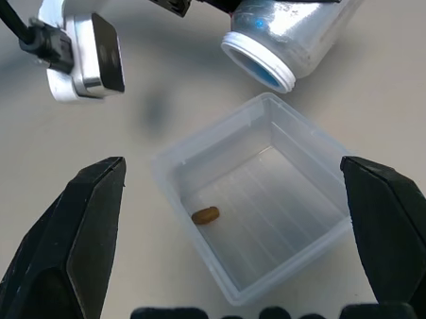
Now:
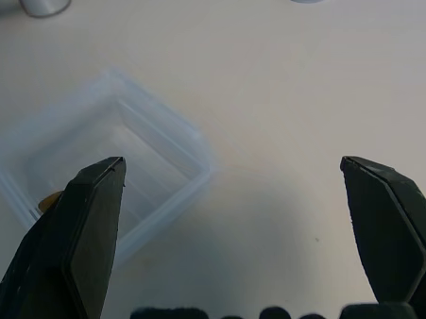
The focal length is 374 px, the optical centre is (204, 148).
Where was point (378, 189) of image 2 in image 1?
on the gripper
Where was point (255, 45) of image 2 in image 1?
[415, 70]
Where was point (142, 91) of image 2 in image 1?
[290, 112]
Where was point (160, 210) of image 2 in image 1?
[314, 242]
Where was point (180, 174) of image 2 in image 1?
[333, 205]
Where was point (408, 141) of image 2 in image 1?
out of view
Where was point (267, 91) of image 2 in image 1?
out of view
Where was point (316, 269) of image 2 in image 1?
out of view
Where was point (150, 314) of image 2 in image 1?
on the gripper
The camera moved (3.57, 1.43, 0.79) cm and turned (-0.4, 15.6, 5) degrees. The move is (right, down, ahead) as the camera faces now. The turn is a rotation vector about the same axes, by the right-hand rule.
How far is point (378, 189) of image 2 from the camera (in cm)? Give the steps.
Match in image 1: it moves with the camera, so can't triangulate
Depth by eye ≈ 10.2 cm
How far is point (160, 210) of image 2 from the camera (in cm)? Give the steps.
Match in image 1: (314, 242)
Lens distortion: small
Without the rotation = (314, 242) rotated by (0.4, -15.6, -5) degrees = (216, 230)
Shift in x = 216 - 160 = 56 px
Pixels from centre = 216 - 204 = 12 px
Depth = (focal length * move right - pixels from centre * move ahead) / shift = (374 * 3.57 - 12 * 0.79) / 56 = (1335.18 - 9.48) / 56 = 1325.7 / 56 = 23.7 cm
